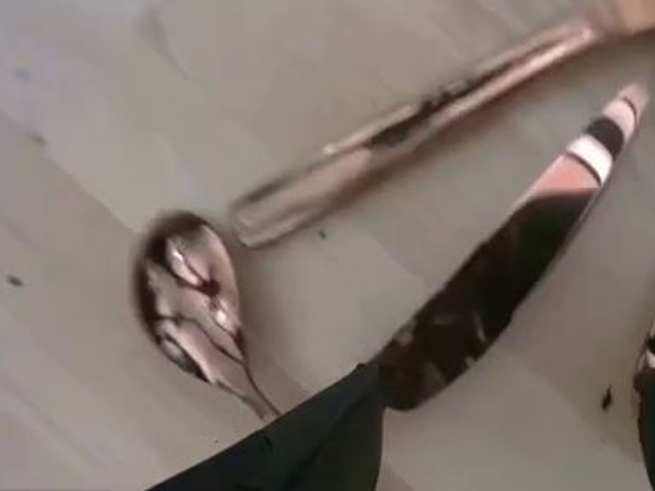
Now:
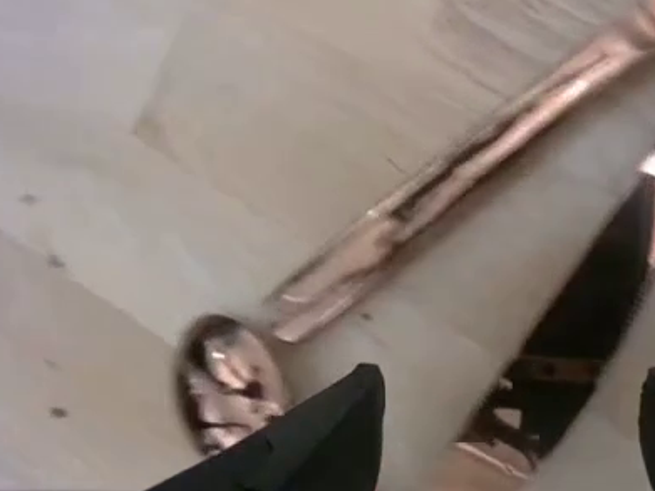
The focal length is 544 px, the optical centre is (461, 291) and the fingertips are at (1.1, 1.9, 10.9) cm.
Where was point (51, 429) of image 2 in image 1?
[10, 300]
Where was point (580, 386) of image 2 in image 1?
[496, 322]
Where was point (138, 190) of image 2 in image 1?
[130, 85]
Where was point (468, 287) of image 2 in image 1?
[415, 222]
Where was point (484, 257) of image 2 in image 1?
[434, 197]
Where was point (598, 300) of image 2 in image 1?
[522, 251]
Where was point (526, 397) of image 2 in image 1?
[447, 322]
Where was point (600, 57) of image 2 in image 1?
[565, 35]
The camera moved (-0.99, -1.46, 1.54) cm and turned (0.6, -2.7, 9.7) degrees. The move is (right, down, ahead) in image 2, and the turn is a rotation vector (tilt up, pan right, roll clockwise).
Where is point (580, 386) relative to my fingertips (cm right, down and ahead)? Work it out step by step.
Match in image 1: (496, 322)
Lens distortion: small
Without the rotation = (496, 322) rotated by (-0.6, 2.7, -9.7) degrees = (527, 319)
Shift in y = 319 − 386 = -67 px
Pixels from centre = 319 − 291 = 28 px
Depth = (focal length × move down − pixels from centre × move ahead) ÷ shift = (544 × (-1.46) − 28 × 1.54) ÷ (-67) = (-794.24 − 43.12) ÷ (-67) = -837.36 ÷ (-67) = 12.5 cm
Right of the camera = (x − centre x) × depth ÷ focal length = (580 − 461) × 12.5 ÷ 544 = 2.7 cm
Down from the camera = (y − centre y) × depth ÷ focal length = (386 − 291) × 12.5 ÷ 544 = 2.2 cm
From the fingertips = (right, down, depth) − fingertips = (2.7, 2.2, 12.5) − (1.1, 1.9, 10.9) = (1.6, 0.3, 1.6) cm
If I closed now, would that point be between the fingertips? maybe
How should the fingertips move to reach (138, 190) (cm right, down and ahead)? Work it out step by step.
Match in image 1: (130, 85)
Lens distortion: small
Without the rotation = (130, 85) rotated by (-0.6, 2.7, -9.7) degrees = (137, 152)
Shift in y = 152 − 190 = -38 px
Pixels from centre = 152 − 291 = -139 px
Depth = (focal length × move down − pixels from centre × move ahead) ÷ shift = (544 × (-1.46) − (-139) × 1.54) ÷ (-38) = (-794.24 − (-214.06)) ÷ (-38) = -580.18 ÷ (-38) = 15.3 cm
Right of the camera = (x − centre x) × depth ÷ focal length = (138 − 461) × 15.3 ÷ 544 = -9.1 cm
Down from the camera = (y − centre y) × depth ÷ focal length = (190 − 291) × 15.3 ÷ 544 = -2.8 cm
From the fingertips = (right, down, depth) − fingertips = (-9.1, -2.8, 15.3) − (1.1, 1.9, 10.9) = (-10.2, -4.7, 4.4) cm
If I closed now, would that point be between the fingertips? no
